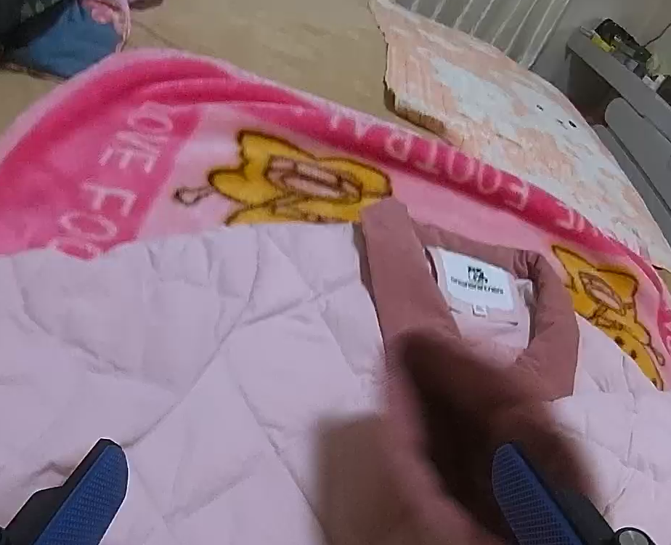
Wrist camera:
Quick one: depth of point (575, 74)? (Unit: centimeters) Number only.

233.6

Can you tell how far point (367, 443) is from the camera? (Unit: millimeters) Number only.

246

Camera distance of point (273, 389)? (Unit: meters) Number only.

0.245

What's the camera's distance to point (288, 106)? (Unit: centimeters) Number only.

46.1

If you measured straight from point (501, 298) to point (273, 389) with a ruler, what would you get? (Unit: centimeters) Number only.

23.0

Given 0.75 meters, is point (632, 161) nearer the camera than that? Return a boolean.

False

